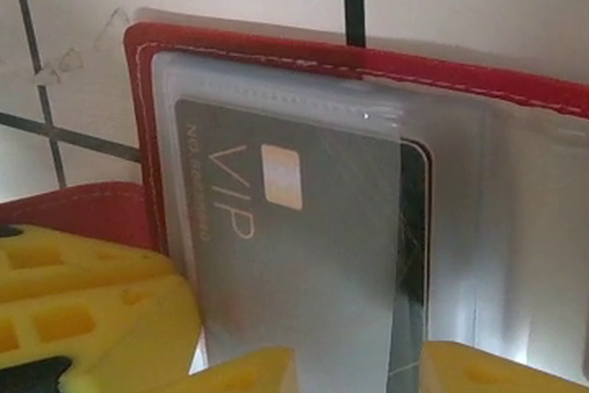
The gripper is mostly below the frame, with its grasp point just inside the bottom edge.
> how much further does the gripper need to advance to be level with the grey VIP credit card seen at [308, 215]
3 centimeters
